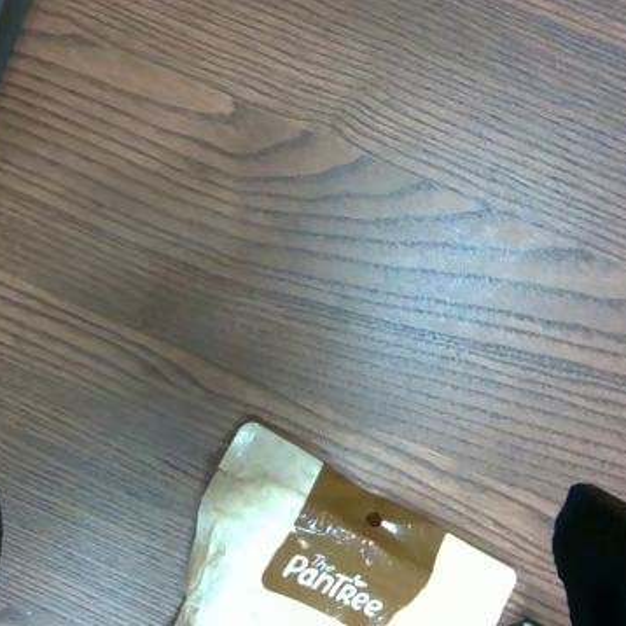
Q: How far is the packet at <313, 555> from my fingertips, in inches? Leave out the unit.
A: 7.3
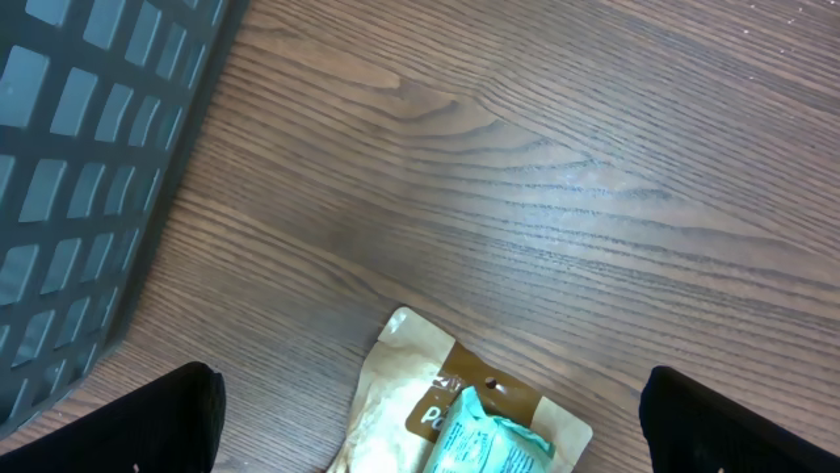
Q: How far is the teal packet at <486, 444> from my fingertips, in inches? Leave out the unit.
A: 7.1
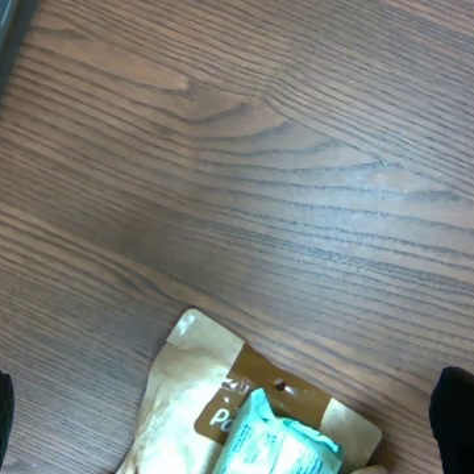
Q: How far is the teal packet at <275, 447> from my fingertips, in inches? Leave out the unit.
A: 7.1
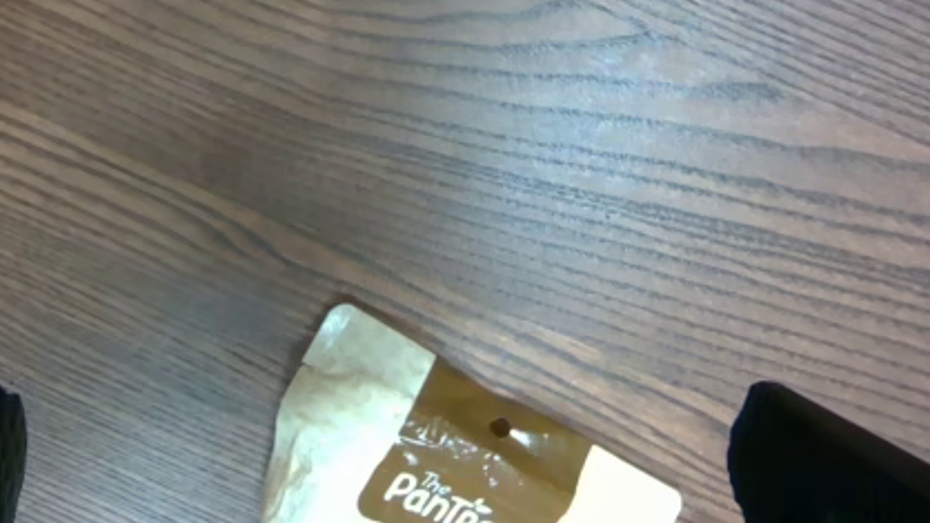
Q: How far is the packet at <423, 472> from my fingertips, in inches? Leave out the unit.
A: 7.3
